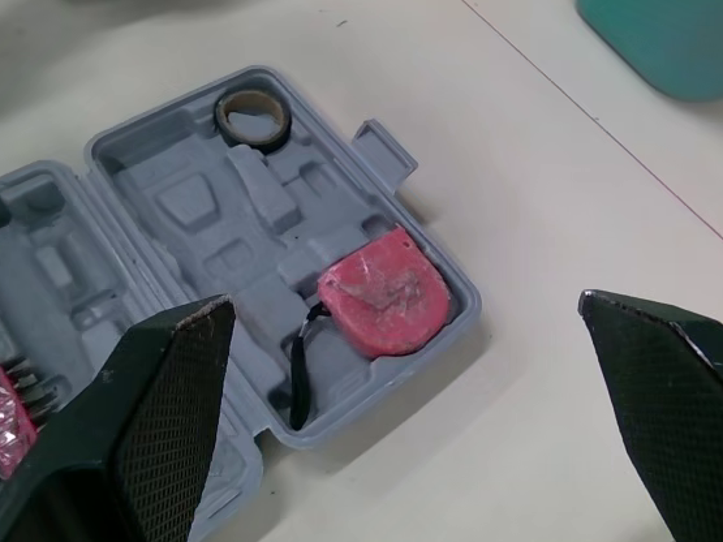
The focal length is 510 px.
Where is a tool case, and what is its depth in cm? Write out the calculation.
Position in the image: (74, 256)
Endpoints: (50, 389), (385, 131)
Span in pixels = √((385 − 50)² + (389 − 131)²) = 423 px
True span ≈ 21.0 cm
Depth = focal length × true span / span in pixels = 510 × 21.0 / 423 = 25.3 cm
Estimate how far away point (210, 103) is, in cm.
29.8
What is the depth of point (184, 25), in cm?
34.6
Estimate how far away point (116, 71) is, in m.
0.32
